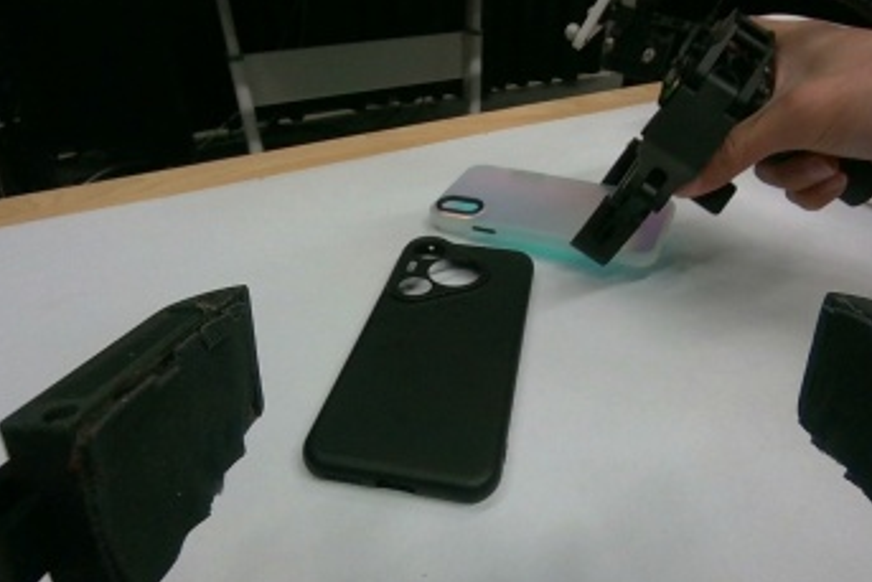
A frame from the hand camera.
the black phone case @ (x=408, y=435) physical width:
75 millimetres
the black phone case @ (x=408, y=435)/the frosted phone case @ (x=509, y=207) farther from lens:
the frosted phone case
